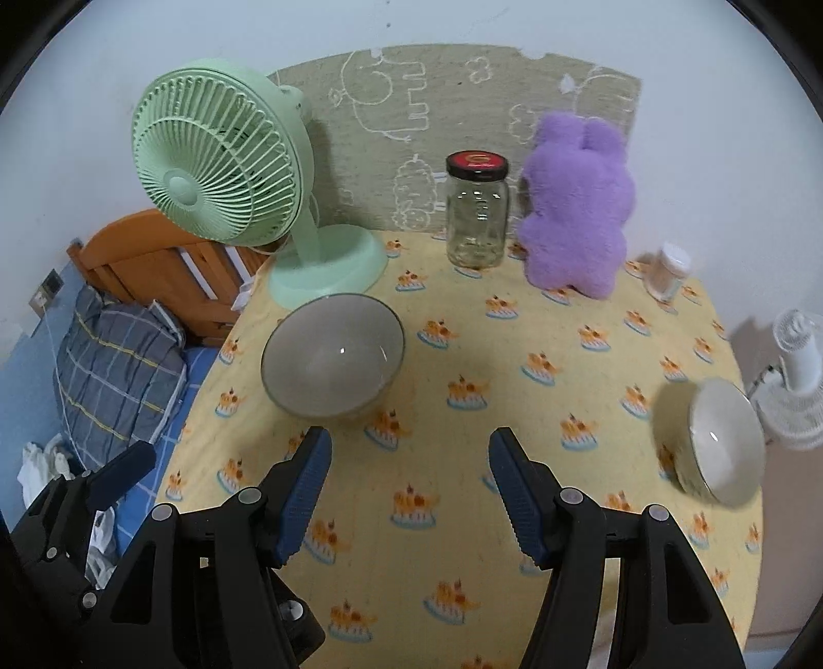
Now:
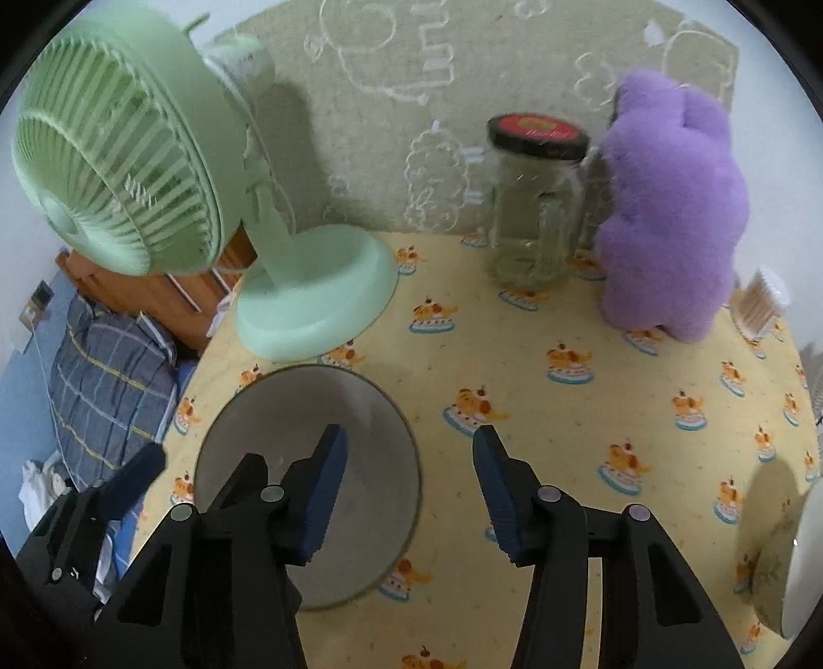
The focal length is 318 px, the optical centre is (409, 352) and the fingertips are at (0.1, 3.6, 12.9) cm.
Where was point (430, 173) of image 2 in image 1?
[411, 189]
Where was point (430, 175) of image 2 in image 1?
[411, 190]
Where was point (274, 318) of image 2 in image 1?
[301, 282]
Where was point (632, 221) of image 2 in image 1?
[541, 215]
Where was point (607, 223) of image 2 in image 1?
[526, 218]
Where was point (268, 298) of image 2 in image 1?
[295, 270]
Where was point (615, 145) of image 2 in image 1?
[531, 167]
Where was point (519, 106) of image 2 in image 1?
[470, 144]
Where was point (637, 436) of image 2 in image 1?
[550, 350]
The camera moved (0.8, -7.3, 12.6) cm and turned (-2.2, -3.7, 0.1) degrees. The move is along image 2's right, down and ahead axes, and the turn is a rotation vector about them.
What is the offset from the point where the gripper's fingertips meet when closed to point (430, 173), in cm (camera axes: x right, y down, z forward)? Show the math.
Same point in image 1: (411, 189)
Lens distortion: too large to triangulate
Depth ≈ 27.2 cm
Right of the camera ≈ 2.1 cm
Down from the camera ≈ -17.3 cm
From the fingertips = (right, down, depth) - fingertips = (2.1, -17.3, 27.2) - (0.1, 3.6, 12.9) = (2.0, -20.9, 14.3) cm
Would the fingertips close on that exact spot? no
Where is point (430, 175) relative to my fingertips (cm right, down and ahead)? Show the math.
Same point in image 1: (411, 190)
Lens distortion: too large to triangulate
Depth ≈ 27.4 cm
Right of the camera ≈ 2.1 cm
Down from the camera ≈ -17.2 cm
From the fingertips = (right, down, depth) - fingertips = (2.1, -17.2, 27.4) - (0.1, 3.6, 12.9) = (2.0, -20.8, 14.5) cm
Would the fingertips close on that exact spot? no
